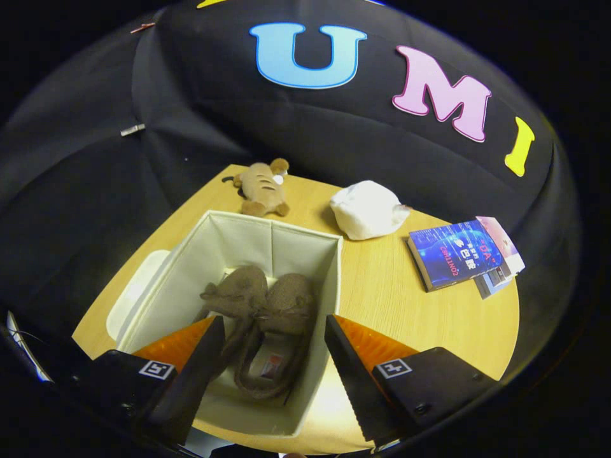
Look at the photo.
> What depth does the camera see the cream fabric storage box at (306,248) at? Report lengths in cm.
28 cm
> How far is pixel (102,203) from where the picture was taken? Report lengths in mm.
497 mm
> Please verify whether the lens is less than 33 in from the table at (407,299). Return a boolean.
true
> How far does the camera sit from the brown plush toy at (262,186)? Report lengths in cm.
52 cm
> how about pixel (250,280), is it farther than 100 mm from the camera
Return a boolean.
true
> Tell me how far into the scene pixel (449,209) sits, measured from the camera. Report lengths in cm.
67 cm
